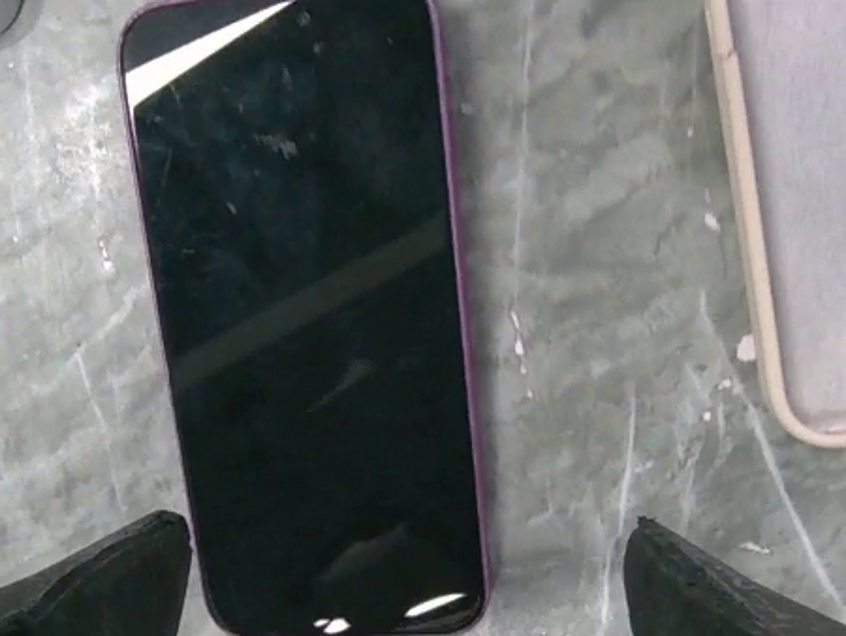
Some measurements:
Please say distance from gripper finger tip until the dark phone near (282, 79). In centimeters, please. ~9.9 cm.
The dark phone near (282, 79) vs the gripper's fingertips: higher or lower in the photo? Higher.
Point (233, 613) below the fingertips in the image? Yes.
